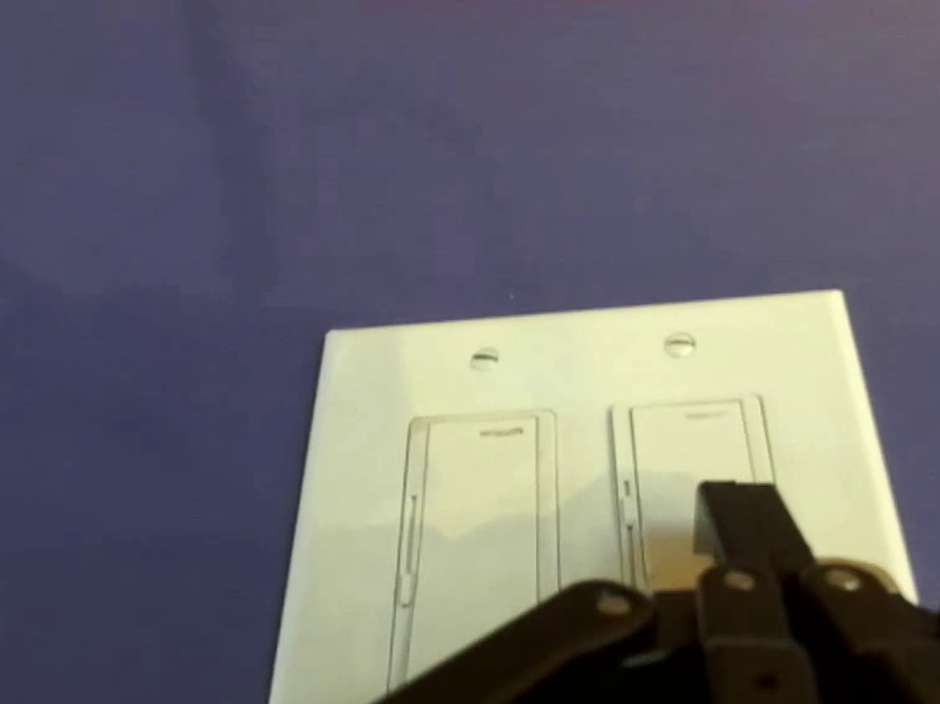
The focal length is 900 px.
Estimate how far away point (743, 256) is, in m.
0.228
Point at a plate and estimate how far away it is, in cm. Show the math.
Position in the image: (583, 375)
Edges: (293, 550), (868, 396)
Apparent span = √((868 - 293)² + (550 - 396)²) = 595 px
Actual span ≈ 13.3 cm
Depth = focal length × actual span / apparent span = 900 × 13.3 / 595 = 20.1 cm
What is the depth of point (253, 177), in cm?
25.3
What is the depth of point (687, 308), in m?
0.220
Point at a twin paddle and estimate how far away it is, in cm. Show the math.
Position in the image: (480, 528)
Edges: (400, 545), (557, 550)
Apparent span = √((557 - 400)² + (550 - 545)²) = 157 px
Actual span ≈ 3.4 cm
Depth = focal length × actual span / apparent span = 900 × 3.4 / 157 = 19.5 cm
